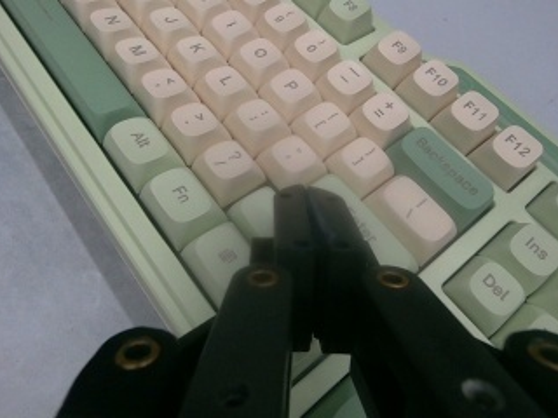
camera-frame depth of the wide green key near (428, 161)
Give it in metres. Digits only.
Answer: 0.125
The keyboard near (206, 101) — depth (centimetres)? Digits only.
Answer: 13.3
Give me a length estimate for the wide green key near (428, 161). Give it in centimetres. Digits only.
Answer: 3.5
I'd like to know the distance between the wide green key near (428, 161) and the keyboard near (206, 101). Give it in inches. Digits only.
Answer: 3.1
